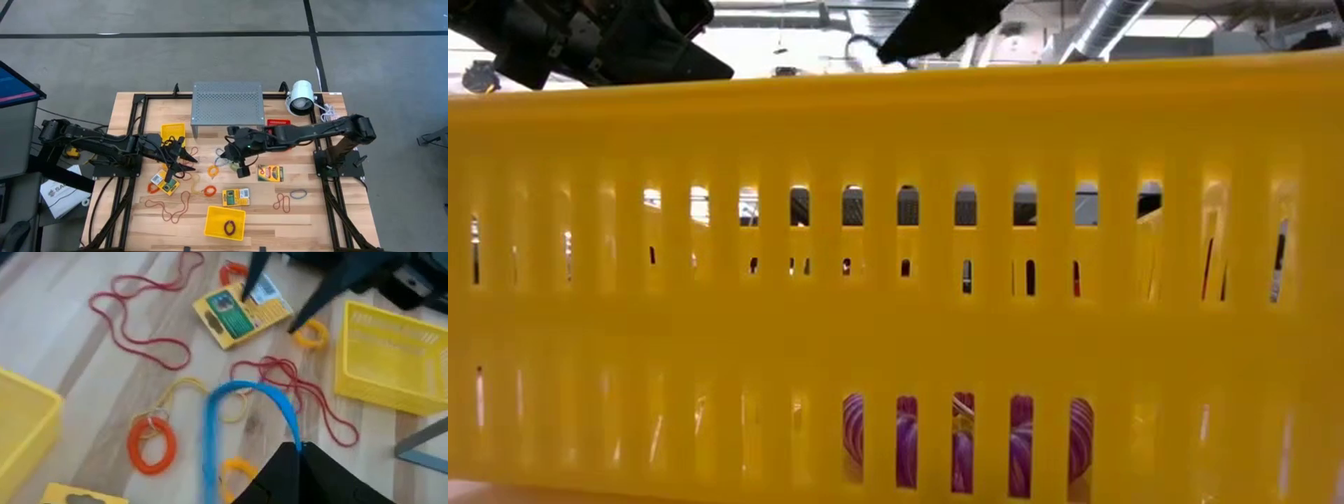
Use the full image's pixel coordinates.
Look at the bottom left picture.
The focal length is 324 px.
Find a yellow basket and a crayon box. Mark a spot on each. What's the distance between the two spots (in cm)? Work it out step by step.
Yellow basket: pixel (400, 354), depth ≈ 44.3 cm
Crayon box: pixel (237, 311), depth ≈ 39.8 cm
Difference in the image plane ≈ 22.5 cm
Depth difference = 44.3 − 39.8 = 4.5 cm
Total distance = √(difference in the image plane² + depth difference²) = √(22.5² + 4.5²) = 22.9 cm
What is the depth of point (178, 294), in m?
0.410
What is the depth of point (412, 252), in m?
0.208
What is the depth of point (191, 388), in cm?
35.4
